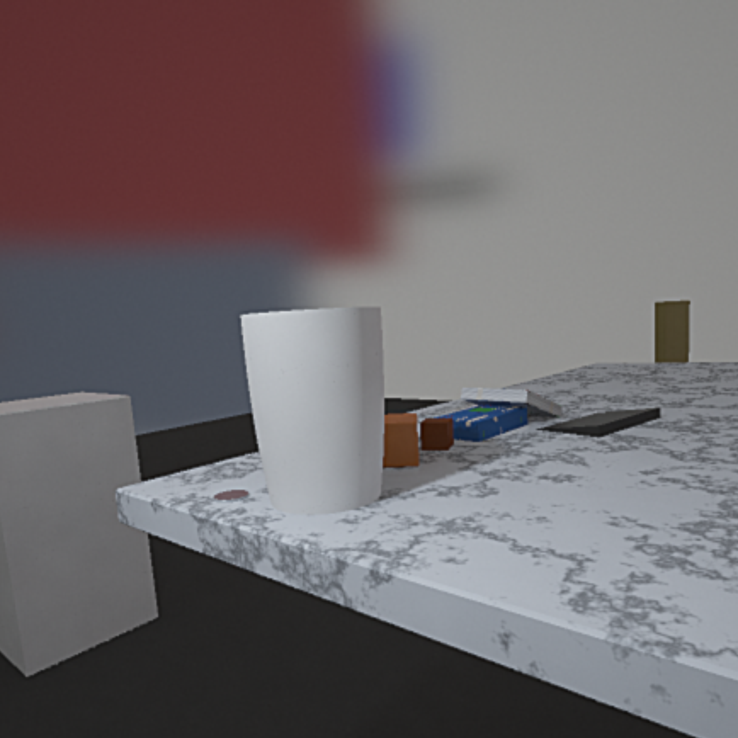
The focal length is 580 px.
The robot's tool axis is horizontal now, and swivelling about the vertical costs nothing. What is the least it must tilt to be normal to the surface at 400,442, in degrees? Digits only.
0
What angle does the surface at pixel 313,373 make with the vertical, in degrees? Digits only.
2
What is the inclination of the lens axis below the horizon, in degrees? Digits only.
5
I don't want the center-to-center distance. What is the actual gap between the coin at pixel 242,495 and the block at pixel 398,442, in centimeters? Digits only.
11
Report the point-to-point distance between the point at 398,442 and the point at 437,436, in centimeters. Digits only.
7
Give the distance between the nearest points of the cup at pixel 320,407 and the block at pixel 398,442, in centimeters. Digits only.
4
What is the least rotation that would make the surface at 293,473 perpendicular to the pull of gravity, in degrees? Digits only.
84
